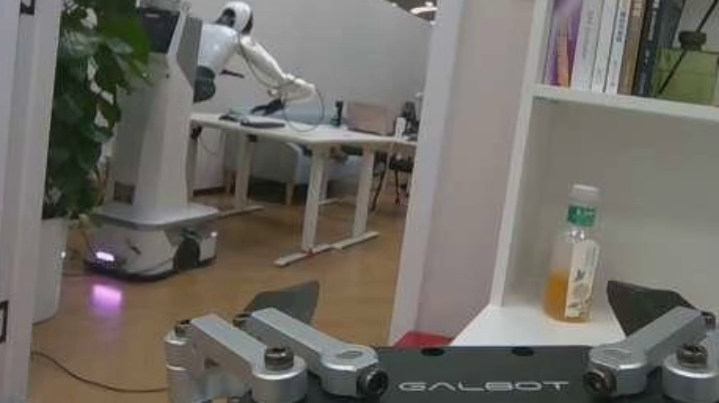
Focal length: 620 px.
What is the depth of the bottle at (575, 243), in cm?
91.6
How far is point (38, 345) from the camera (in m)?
2.102
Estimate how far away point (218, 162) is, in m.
4.483
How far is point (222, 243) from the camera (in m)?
3.555
